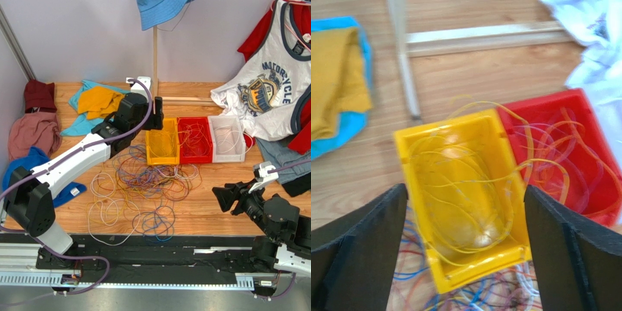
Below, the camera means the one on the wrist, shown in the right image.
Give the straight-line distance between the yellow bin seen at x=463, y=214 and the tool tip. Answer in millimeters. 220
